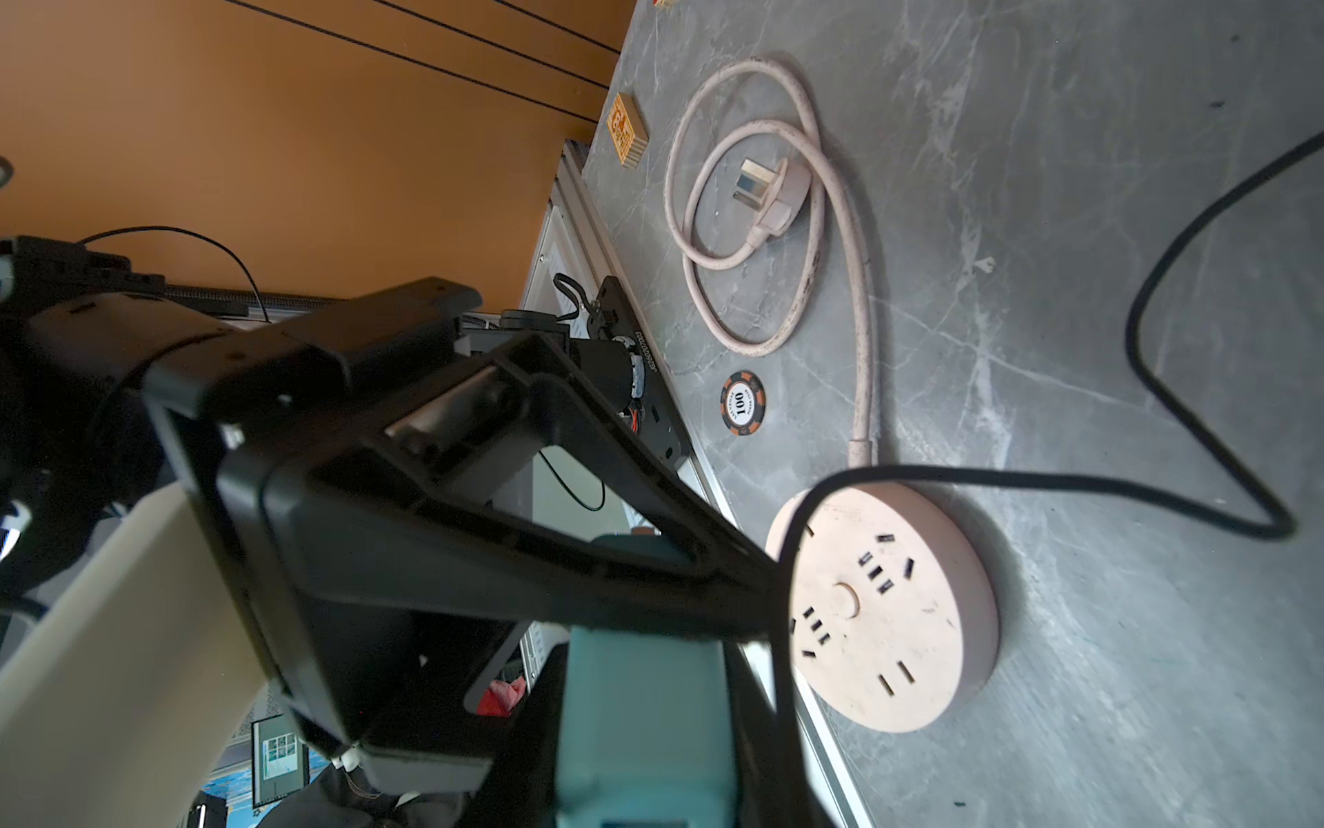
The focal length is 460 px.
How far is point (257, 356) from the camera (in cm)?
7.8
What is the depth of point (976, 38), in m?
0.191
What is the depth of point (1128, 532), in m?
0.156
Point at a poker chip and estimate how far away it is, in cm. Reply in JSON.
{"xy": [742, 392], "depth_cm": 30.8}
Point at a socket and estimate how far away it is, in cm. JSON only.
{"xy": [894, 610], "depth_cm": 19.5}
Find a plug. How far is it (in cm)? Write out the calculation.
Position in the image: (769, 191)
Opposite edges: (734, 189), (798, 210)
Size in pixels = sqrt((798 - 734)^2 + (210 - 189)^2) = 67 px
True size: about 3.8 cm
Depth = focal length * true size / size in pixels = 460 * 3.8 / 67 = 26.1 cm
